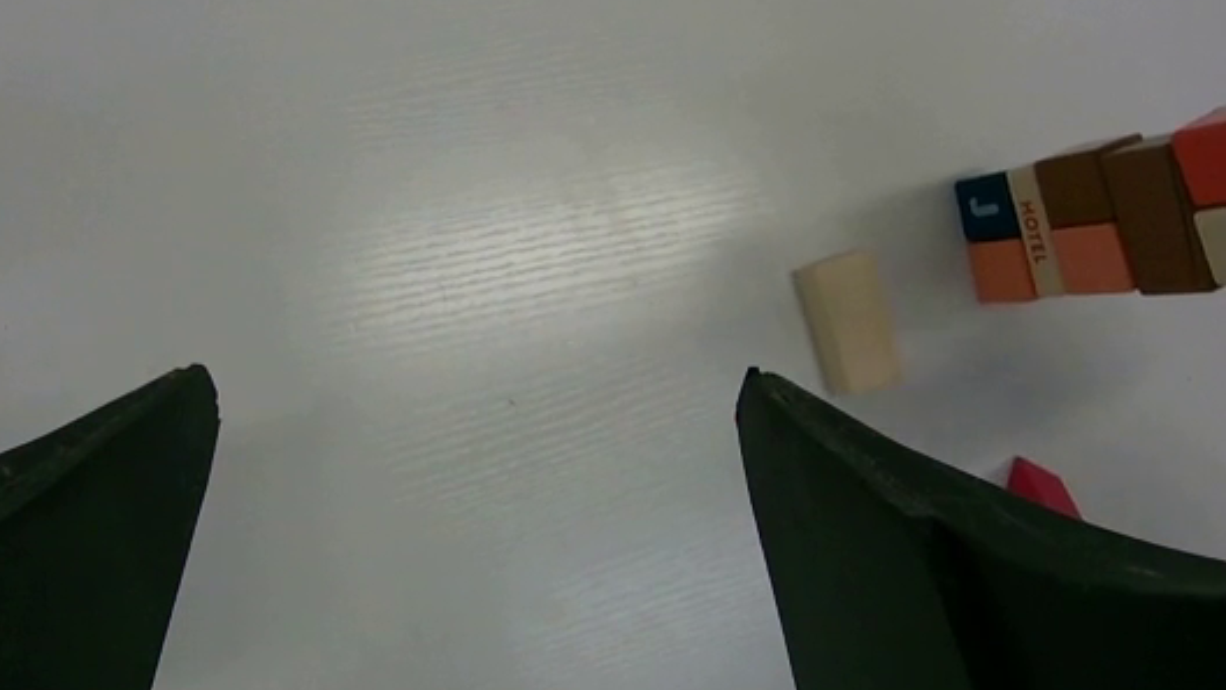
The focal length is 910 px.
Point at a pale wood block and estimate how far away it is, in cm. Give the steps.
Position in the image: (844, 300)
Edge pixels: (832, 259), (870, 388)
Apparent span = sqrt((870 - 832)^2 + (388 - 259)^2) = 134 px
Physical span ≈ 5.9 cm
Distance from the camera = focal length * physical span / apparent span = 910 * 5.9 / 134 = 40.1 cm
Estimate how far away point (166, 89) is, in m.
0.327
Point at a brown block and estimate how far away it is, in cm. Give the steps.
Position in the image: (1152, 214)
Edge pixels: (1131, 145), (1177, 291)
Apparent span = sqrt((1177 - 1131)^2 + (291 - 145)^2) = 153 px
Physical span ≈ 6.0 cm
Distance from the camera = focal length * physical span / apparent span = 910 * 6.0 / 153 = 35.7 cm
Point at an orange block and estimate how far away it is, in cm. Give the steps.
Position in the image: (1092, 254)
Edge pixels: (1088, 227), (1099, 294)
Apparent span = sqrt((1099 - 1088)^2 + (294 - 227)^2) = 68 px
Physical span ≈ 2.9 cm
Distance from the camera = focal length * physical span / apparent span = 910 * 2.9 / 68 = 38.8 cm
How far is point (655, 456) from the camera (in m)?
0.376
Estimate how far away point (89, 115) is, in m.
0.318
